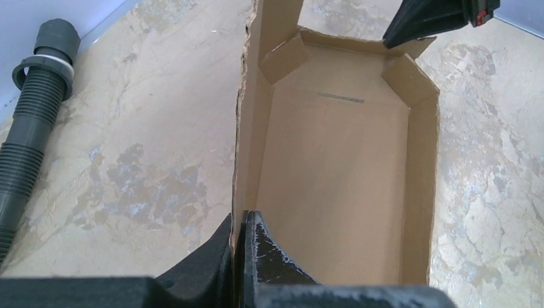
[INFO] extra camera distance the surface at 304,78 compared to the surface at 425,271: 8.0 centimetres.
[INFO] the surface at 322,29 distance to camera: 53.9 centimetres.
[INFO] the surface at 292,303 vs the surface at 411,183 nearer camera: The surface at 292,303.
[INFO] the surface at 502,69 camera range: 51.6 centimetres.
